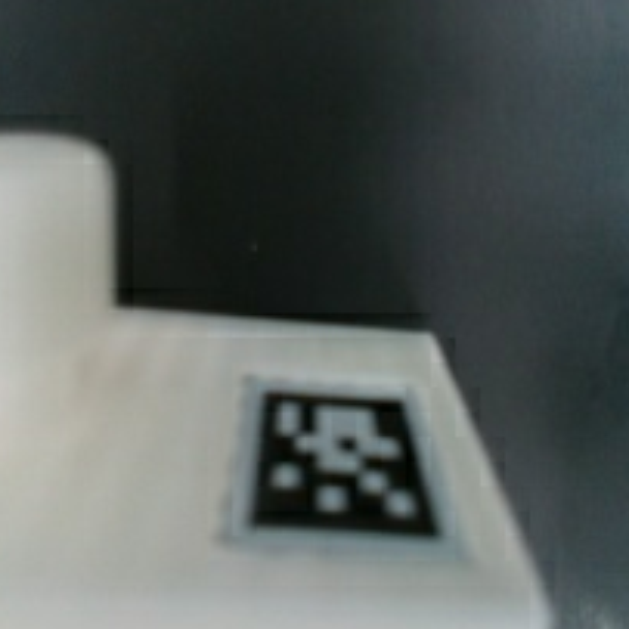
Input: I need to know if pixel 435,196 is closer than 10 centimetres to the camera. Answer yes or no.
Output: yes
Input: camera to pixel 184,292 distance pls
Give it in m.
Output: 0.081 metres
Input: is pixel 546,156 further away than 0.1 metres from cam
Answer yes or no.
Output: no
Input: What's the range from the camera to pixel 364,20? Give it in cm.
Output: 7.5 centimetres
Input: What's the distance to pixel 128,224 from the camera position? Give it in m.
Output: 0.079 metres
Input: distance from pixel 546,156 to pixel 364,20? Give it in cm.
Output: 3.2 centimetres
